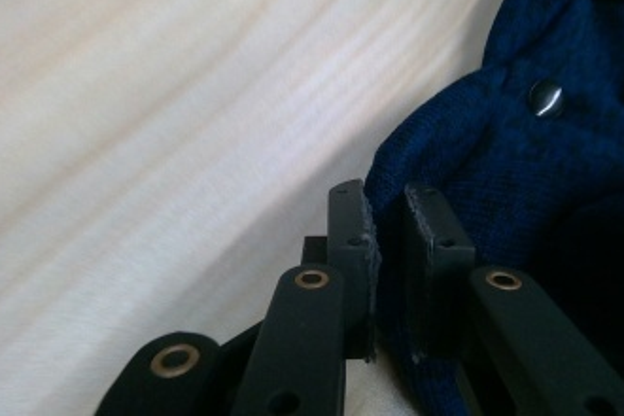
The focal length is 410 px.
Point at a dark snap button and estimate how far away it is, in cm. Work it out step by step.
Position in the image: (545, 97)
Edges: (546, 80), (546, 116)
Apparent size = 116 - 80 = 36 px
Actual size: about 1.2 cm
Distance from the camera = focal length * actual size / apparent size = 410 * 1.2 / 36 = 13.7 cm
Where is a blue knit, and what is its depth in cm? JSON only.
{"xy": [607, 152], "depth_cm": 12.3}
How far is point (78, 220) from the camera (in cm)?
11.8
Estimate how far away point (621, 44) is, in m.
0.154
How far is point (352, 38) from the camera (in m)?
0.152
